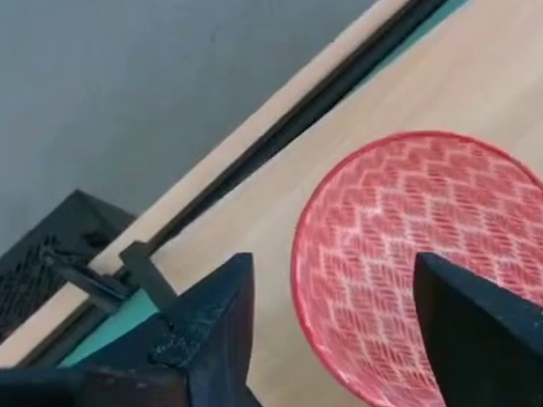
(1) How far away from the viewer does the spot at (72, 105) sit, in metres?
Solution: 1.4 meters.
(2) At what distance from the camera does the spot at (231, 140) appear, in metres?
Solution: 0.4 meters.
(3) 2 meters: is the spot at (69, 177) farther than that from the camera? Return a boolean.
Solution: False
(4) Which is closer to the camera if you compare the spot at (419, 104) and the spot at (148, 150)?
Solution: The spot at (419, 104).
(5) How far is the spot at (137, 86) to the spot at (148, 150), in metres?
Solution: 0.2 meters.
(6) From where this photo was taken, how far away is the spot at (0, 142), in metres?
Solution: 1.4 meters.
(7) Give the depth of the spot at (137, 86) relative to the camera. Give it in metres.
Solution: 1.4 meters.
